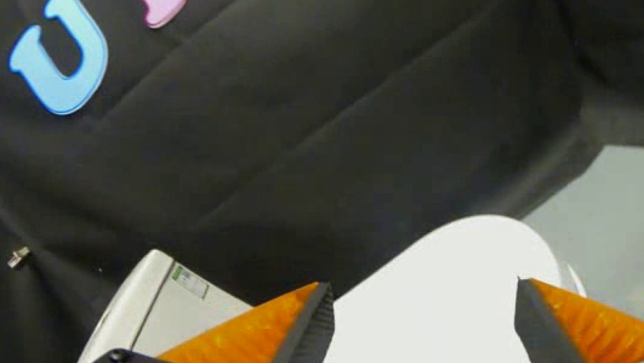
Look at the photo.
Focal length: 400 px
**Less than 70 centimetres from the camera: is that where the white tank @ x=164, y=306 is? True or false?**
True

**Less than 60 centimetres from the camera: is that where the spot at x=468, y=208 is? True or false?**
False

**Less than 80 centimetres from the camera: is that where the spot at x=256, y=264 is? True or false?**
False

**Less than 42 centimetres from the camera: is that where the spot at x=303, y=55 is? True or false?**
False

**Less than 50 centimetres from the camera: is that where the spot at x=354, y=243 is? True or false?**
False

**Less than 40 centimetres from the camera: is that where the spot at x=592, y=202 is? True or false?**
False

